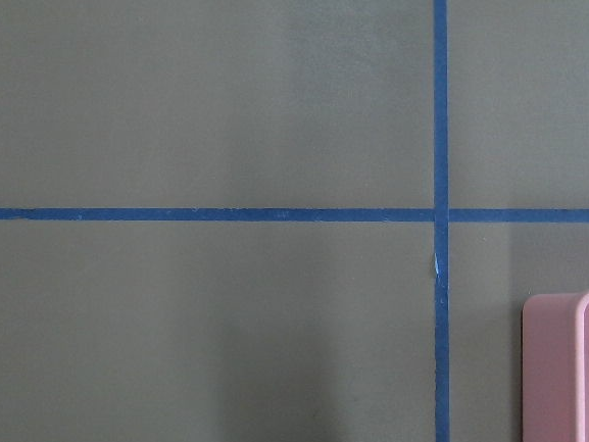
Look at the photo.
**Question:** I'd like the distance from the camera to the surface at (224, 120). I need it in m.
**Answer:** 0.385m

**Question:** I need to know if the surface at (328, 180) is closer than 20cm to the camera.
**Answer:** no

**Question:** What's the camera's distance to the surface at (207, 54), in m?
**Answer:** 0.392m

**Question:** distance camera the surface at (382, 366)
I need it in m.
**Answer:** 0.355m

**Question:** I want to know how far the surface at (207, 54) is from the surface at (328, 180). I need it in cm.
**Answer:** 14.6cm

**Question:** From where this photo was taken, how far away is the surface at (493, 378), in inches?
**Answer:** 13.6in

